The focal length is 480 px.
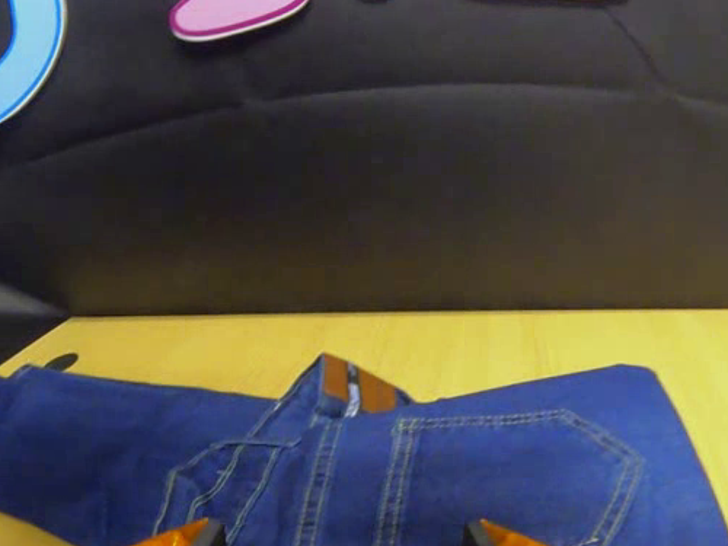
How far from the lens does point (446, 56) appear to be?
314 millimetres

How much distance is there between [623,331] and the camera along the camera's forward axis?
380 mm

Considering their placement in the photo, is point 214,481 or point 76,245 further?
point 76,245

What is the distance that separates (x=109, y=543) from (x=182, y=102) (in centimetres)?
39.9

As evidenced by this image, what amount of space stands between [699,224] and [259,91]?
0.397 m

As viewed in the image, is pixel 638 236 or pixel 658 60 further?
pixel 638 236

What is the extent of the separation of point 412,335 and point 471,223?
0.132 meters

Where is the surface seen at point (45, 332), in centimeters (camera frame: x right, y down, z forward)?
(-53.7, 9.7, 65.2)

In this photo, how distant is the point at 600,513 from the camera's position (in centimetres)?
16.6

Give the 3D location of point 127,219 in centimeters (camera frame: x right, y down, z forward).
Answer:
(-25.6, -7.5, 46.4)

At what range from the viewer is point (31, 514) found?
251 millimetres

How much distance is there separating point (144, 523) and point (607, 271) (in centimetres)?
44.4

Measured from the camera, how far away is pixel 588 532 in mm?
159

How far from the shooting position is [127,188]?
0.434 metres

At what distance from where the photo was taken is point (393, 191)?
1.285 feet

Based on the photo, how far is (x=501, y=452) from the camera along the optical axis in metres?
0.226

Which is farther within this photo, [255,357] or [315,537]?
[255,357]
